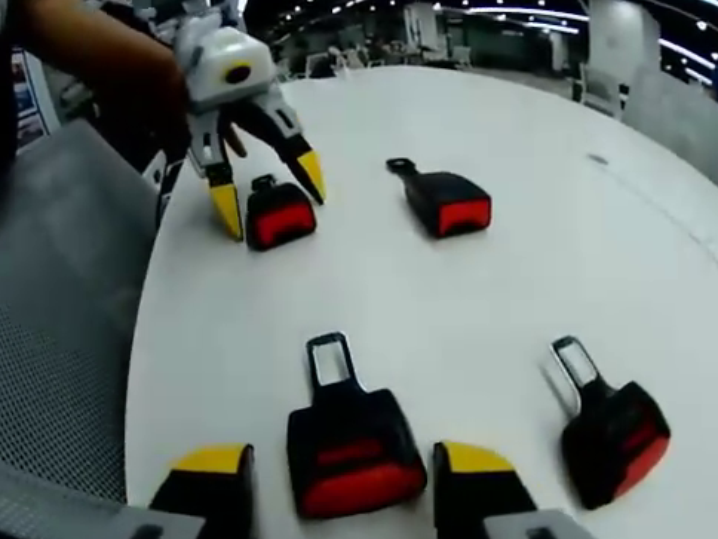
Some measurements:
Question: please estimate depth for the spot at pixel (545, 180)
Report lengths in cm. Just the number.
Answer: 29.7

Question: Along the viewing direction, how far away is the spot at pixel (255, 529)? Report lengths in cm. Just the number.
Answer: 9.2

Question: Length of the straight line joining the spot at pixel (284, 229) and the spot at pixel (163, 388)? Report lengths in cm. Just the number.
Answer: 14.2

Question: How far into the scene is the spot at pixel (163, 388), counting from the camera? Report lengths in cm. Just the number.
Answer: 14.9

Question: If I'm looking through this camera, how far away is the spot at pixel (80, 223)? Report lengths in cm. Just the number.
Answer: 21.2

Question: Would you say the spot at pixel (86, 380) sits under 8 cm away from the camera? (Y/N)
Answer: N

